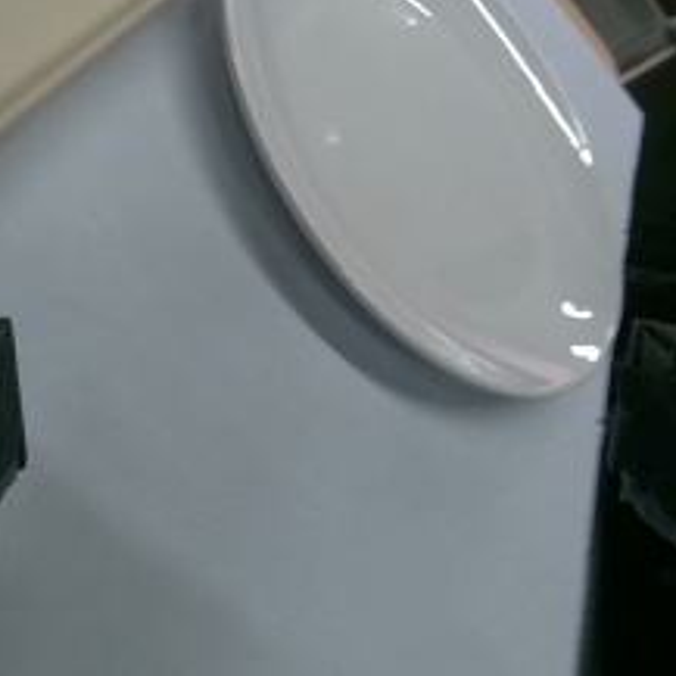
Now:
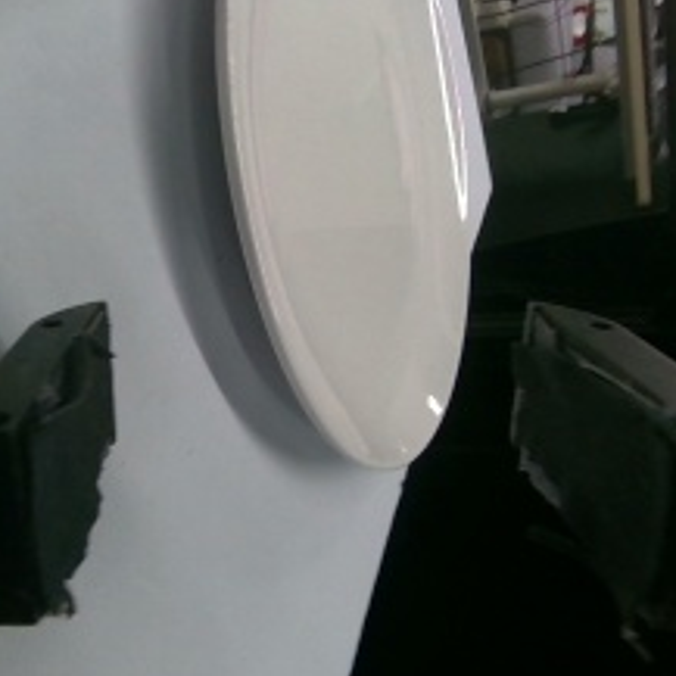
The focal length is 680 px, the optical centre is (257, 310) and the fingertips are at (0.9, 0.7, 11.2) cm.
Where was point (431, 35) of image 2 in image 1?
[491, 29]
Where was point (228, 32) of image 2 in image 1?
[250, 89]
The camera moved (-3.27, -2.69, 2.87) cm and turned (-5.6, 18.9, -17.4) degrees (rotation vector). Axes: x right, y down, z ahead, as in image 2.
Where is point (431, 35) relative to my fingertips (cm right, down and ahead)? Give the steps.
In image 1: (491, 29)
Lens distortion: small
With the camera's turn undone = (491, 29) rotated by (5.6, -18.9, 17.4) degrees = (345, 21)
Disparity in x = 345 - 431 = -86 px
Pixels from centre = 345 - 257 = 88 px
Depth = (focal length × move right - pixels from centre × move ahead) / disparity = (680 × (-3.27) - 88 × 2.87) / (-86) = (-2223.6 - 252.56) / (-86) = -2476.16 / (-86) = 28.8 cm
Right of the camera = (x - centre x) × depth / focal length = (431 - 257) × 28.8 / 680 = 7.4 cm
Down from the camera = (y - centre y) × depth / focal length = (35 - 310) × 28.8 / 680 = -11.6 cm
From the fingertips = (right, down, depth) - fingertips = (7.4, -11.6, 28.8) - (0.9, 0.7, 11.2) = (6.5, -12.3, 17.6) cm
Between the fingers? no
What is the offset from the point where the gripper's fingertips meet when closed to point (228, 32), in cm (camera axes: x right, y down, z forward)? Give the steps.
In image 1: (250, 89)
Lens distortion: small
With the camera's turn undone = (250, 89) rotated by (5.6, -18.9, 17.4) degrees = (100, -25)
Disparity in x = 100 - 228 = -128 px
Pixels from centre = 100 - 257 = -157 px
Depth = (focal length × move right - pixels from centre × move ahead) / disparity = (680 × (-3.27) - (-157) × 2.87) / (-128) = (-2223.6 - (-450.59)) / (-128) = -1773.01 / (-128) = 13.9 cm
Right of the camera = (x - centre x) × depth / focal length = (228 - 257) × 13.9 / 680 = -0.6 cm
Down from the camera = (y - centre y) × depth / focal length = (32 - 310) × 13.9 / 680 = -5.7 cm
From the fingertips = (right, down, depth) - fingertips = (-0.6, -5.7, 13.9) - (0.9, 0.7, 11.2) = (-1.5, -6.4, 2.7) cm
Between the fingers? no
